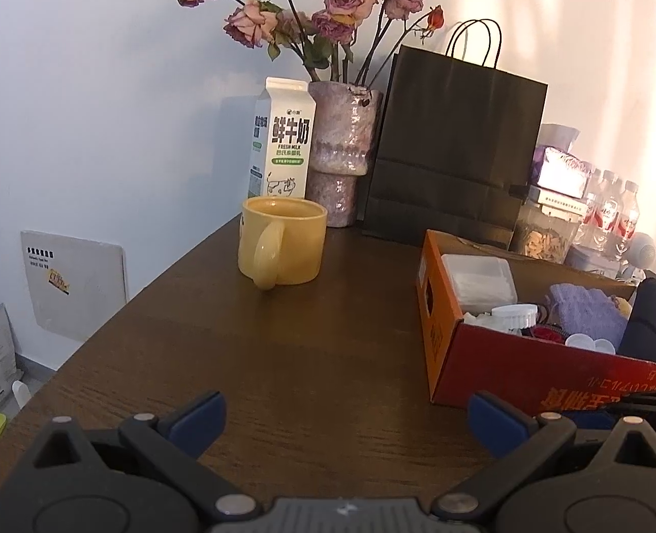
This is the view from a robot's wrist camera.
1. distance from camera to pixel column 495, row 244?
23.7 inches
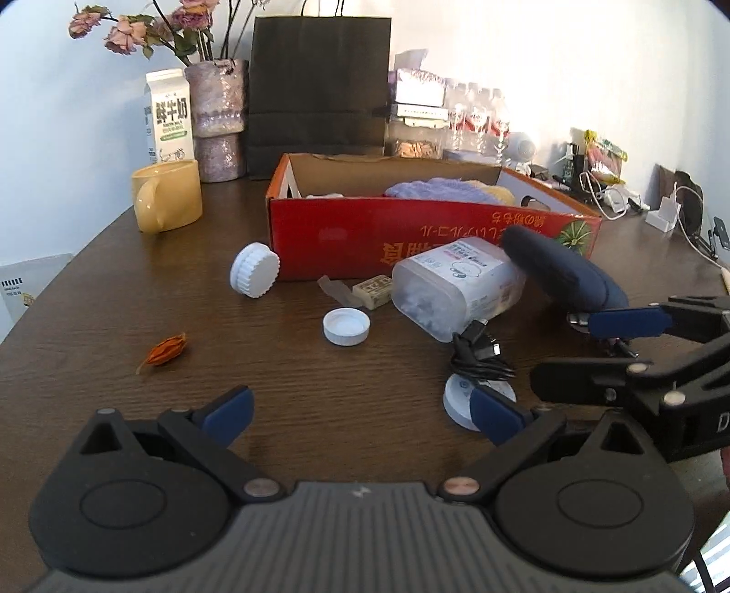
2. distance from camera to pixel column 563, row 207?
13.6 inches
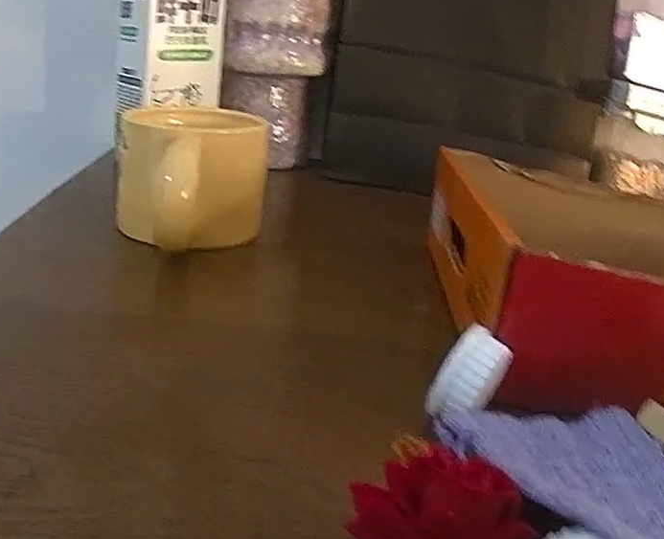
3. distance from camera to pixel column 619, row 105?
24.9 inches
